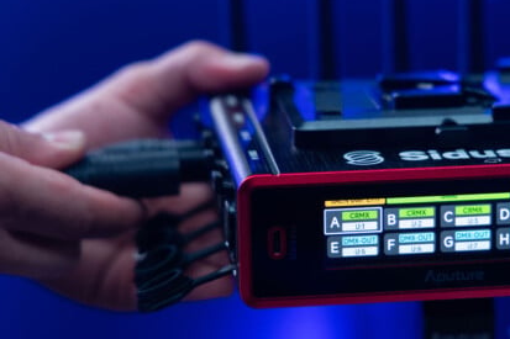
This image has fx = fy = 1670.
Length of the straight line joining the lcd touchscreen display at (451, 226) and the black cable connector at (145, 167) (m)? Answer: roughly 0.131 m
Could a parallel gripper set to 0.04 m close around the black cable connector at (145, 167)? Yes or no? Answer: Yes
Distance of the black cable connector at (145, 167) from the lens (m)? Answer: Roughly 0.649 m.
The lcd touchscreen display is how far from the camera (m)? Answer: Its depth is about 0.589 m.
